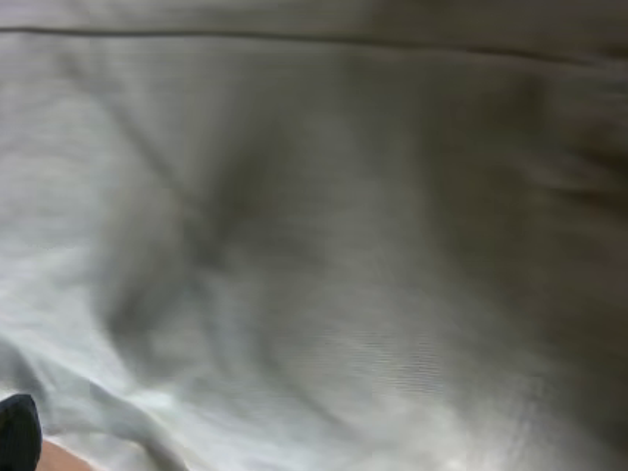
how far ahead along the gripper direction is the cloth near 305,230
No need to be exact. 2 centimeters
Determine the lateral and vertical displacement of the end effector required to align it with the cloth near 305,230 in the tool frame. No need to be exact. 1 centimeter right / 4 centimeters up
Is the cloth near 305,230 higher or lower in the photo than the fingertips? higher
